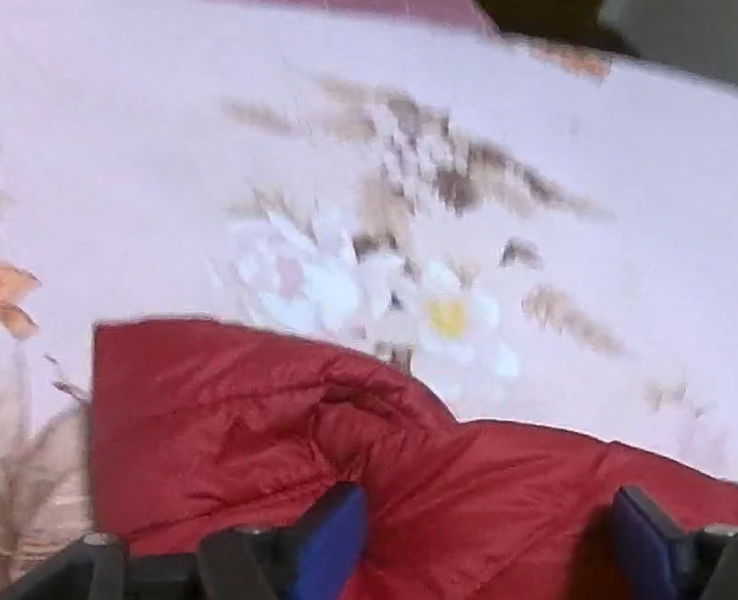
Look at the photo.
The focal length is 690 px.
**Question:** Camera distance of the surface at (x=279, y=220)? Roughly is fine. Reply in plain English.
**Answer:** 0.28m from the camera.

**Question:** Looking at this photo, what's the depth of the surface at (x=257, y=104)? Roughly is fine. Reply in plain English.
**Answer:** Looks like 0.33m.

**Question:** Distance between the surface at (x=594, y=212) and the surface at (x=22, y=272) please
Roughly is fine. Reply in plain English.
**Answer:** Estimated: 0.27m.

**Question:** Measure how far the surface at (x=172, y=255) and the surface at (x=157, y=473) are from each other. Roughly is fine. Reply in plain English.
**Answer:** Estimated: 0.11m.

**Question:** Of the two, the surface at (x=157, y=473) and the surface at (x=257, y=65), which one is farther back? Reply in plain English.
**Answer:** That's the surface at (x=257, y=65).

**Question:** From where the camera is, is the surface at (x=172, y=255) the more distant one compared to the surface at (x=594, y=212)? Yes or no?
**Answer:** no

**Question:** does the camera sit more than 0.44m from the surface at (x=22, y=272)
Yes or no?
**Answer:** no

